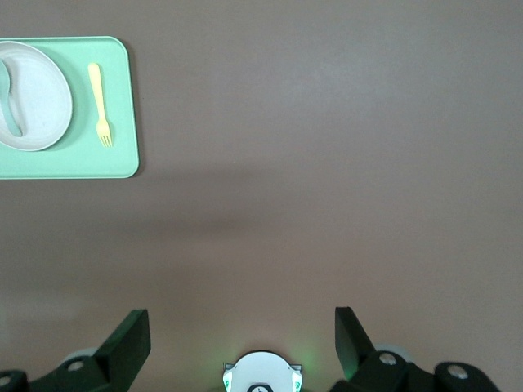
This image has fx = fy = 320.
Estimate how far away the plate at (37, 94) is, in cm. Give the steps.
True size: about 19.2 cm
Edge pixels: (36, 48), (36, 150)
Size in the image = 150 - 48 = 102 px
Depth = focal length * true size / size in the image = 320 * 19.2 / 102 = 60.2 cm
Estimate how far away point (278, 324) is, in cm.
72.0
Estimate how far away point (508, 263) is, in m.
0.660
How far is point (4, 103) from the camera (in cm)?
61.1
